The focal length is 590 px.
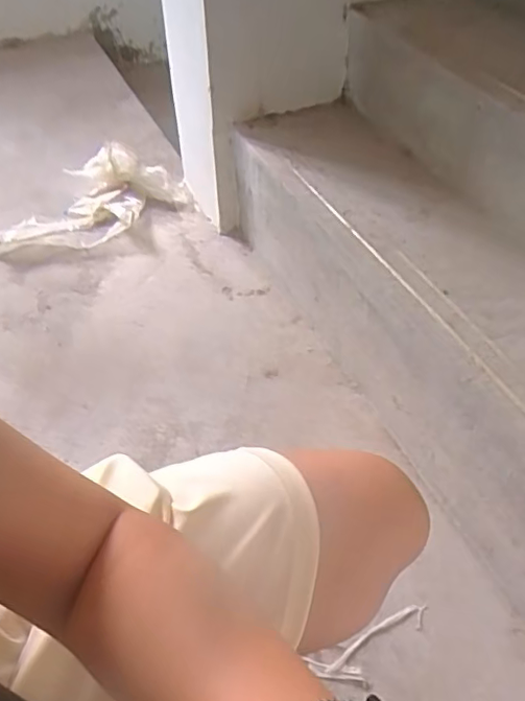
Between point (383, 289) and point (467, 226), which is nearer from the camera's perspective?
point (383, 289)

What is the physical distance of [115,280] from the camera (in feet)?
4.104

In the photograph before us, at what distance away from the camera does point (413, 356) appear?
803 millimetres

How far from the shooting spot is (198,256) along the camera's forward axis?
1.306m

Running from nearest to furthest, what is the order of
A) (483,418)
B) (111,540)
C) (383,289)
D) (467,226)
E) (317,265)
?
(111,540), (483,418), (383,289), (467,226), (317,265)

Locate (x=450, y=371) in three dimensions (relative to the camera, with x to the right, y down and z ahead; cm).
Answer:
(23.1, 2.7, 72.7)

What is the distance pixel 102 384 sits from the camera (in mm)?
1026

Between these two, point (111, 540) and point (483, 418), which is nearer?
point (111, 540)

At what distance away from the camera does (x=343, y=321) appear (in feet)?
3.225

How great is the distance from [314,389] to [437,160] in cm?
42.9

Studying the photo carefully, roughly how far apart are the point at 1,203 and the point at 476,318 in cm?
122.2

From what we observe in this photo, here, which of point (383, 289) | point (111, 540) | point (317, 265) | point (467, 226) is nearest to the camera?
point (111, 540)

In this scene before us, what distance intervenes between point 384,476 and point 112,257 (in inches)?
38.25

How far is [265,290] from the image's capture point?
1.213 metres

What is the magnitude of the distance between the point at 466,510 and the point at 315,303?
45.7cm

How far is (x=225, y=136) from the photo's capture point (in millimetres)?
1206

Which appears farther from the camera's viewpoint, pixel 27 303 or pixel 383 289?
pixel 27 303

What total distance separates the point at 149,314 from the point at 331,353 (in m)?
0.376

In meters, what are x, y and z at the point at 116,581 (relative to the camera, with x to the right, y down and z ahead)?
(-0.066, 0.104, 0.254)

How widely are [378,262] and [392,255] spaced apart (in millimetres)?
32

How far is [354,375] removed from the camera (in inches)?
39.13

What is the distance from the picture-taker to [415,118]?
1.052 m

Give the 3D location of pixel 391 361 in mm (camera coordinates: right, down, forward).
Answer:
(190, 18, 869)
